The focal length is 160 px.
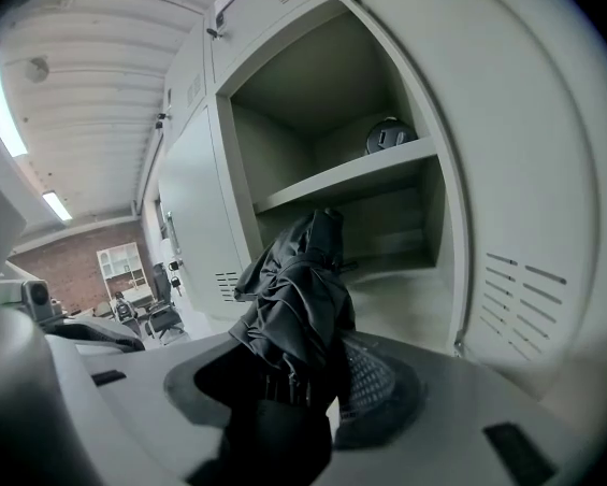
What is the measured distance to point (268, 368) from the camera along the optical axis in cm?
8.1

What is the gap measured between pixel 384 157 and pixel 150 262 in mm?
4552

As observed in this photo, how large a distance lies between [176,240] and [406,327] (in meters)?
0.484

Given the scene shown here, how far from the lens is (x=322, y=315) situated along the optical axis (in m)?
0.092

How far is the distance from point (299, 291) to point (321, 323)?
0.023 m

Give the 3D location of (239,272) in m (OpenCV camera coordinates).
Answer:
(-0.108, 0.049, 0.257)

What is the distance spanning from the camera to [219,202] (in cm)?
24.4

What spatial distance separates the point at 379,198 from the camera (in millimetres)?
477

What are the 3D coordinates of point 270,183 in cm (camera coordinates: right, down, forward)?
(-6.8, -12.3, 31.9)

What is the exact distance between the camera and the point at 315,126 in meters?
0.438

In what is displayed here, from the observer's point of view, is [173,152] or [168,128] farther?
[168,128]

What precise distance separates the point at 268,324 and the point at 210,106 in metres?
0.351

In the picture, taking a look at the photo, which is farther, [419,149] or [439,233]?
[439,233]

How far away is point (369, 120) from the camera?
428mm

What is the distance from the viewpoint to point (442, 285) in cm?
22.6

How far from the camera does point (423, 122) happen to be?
162 millimetres

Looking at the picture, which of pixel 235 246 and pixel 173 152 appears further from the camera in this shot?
pixel 173 152

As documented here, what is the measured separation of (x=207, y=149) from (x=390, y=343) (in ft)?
1.128

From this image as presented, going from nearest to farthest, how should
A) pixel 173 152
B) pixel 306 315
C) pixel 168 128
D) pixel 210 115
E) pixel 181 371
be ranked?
pixel 181 371
pixel 306 315
pixel 210 115
pixel 173 152
pixel 168 128

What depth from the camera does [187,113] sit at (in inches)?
10.29

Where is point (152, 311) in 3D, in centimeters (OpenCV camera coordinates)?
(-205.5, 92.5, 159.7)

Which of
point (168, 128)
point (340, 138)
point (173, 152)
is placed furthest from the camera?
point (340, 138)

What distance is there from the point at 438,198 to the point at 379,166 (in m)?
0.130
